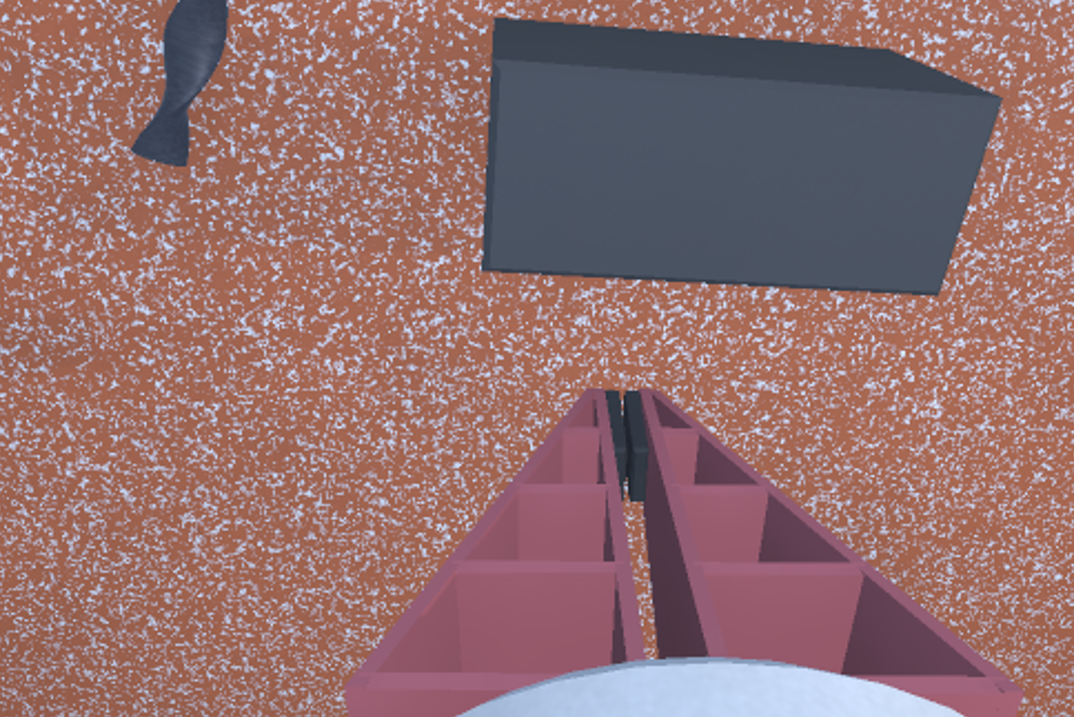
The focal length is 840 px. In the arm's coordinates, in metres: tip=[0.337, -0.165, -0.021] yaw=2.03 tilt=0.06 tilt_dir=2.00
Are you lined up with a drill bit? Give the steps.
Drill bit: pixel (200, 23)
Spot straight below the gripper: (588, 274)
Gap right in the image ≈ -0.073 m
Gap up in the image ≈ 0.054 m
Image right, in the arm's axes = (cos(yaw), sin(yaw)) = (cos(2.03), sin(2.03)) = (-0.443, 0.896)
Image up, in the arm's axes = (-sin(yaw), cos(yaw)) = (-0.896, -0.443)
Move = gap right · image right + gap up · image up = -0.073 · (-0.443, 0.896) + 0.054 · (-0.896, -0.443) = (-0.016, -0.089) m
New position = tip + move = (0.337, -0.165) + (-0.016, -0.089) = (0.321, -0.254) m
Length of the move = √((-0.016)² + (-0.089)²) = 0.090 m
Lined up (within 0.02 m)? 0.090 ≥ 0.02, so no
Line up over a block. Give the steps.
Block: pixel (726, 160)
Spot straight below the gripper: (588, 274)
Gap right in the image ≈ 0.016 m
Gap up in the image ≈ 0.039 m
Image right, in the arm's axes = (cos(yaw), sin(yaw)) = (cos(2.03), sin(2.03)) = (-0.443, 0.896)
Image up, in the arm's axes = (-sin(yaw), cos(yaw)) = (-0.896, -0.443)
Move = gap right · image right + gap up · image up = 0.016 · (-0.443, 0.896) + 0.039 · (-0.896, -0.443) = (-0.042, -0.003) m
New position = tip + move = (0.337, -0.165) + (-0.042, -0.003) = (0.295, -0.168) m
Length of the move = √((-0.042)² + (-0.003)²) = 0.042 m
Lined up already (within 0.02 m)? 0.042 ≥ 0.02, so no
